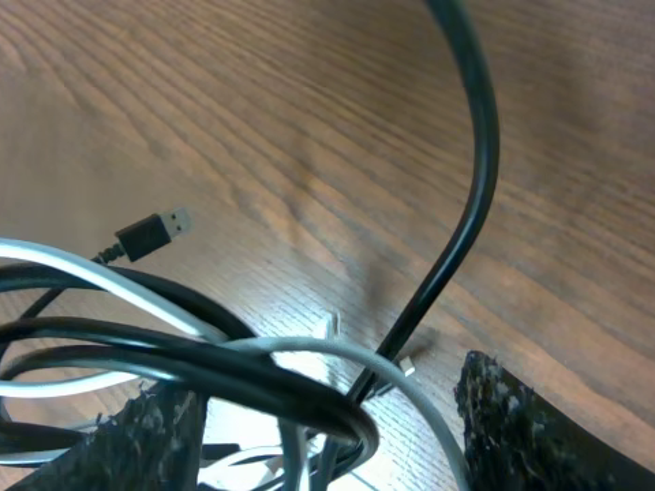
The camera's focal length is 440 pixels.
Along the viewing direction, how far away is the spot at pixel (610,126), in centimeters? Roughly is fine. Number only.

21

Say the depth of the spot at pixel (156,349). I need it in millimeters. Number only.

84

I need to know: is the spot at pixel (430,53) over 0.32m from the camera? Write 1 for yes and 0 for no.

0

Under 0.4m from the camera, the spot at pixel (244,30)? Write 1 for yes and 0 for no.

1

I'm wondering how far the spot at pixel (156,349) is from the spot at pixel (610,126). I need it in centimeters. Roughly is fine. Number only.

23

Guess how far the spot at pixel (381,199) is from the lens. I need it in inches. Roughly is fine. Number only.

10

